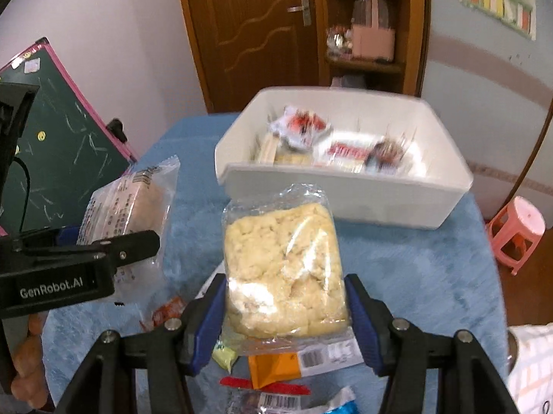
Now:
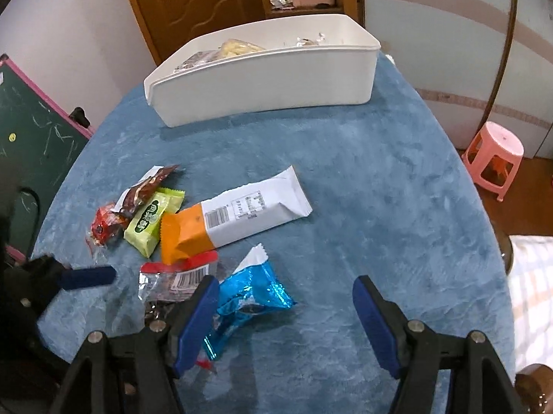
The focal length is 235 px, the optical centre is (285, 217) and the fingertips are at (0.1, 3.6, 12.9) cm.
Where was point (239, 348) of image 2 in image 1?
out of view
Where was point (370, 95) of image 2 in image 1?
[443, 221]
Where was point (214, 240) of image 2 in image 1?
[304, 373]
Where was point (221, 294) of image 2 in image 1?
out of view
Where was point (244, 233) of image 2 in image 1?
[331, 369]
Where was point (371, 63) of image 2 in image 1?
[457, 199]
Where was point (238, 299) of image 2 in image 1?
out of view
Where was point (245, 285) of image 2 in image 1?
out of view
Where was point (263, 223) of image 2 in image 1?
[349, 363]
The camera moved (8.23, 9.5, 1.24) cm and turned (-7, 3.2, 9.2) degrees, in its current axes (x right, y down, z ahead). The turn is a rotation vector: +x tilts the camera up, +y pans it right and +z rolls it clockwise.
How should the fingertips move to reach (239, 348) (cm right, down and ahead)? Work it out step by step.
Match in image 1: out of view, so can't triangulate
Depth by eye ≈ 13.9 cm
Right of the camera ≈ -3.2 cm
Down from the camera ≈ 8.9 cm
From the fingertips = (right, down, depth) - fingertips = (-3.2, 8.9, 13.9) - (0.1, 3.6, 12.9) = (-3.3, 5.3, 1.0) cm
If I closed now, would that point be between the fingertips? no
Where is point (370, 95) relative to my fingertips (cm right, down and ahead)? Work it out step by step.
Match in image 1: (443, 221)
Lens distortion: too large to triangulate
Depth by eye ≈ 25.4 cm
Right of the camera ≈ 10.8 cm
Down from the camera ≈ -15.5 cm
From the fingertips = (right, down, depth) - fingertips = (10.8, -15.5, 25.4) - (0.1, 3.6, 12.9) = (10.7, -19.1, 12.5) cm
If I closed now, would that point be between the fingertips? no
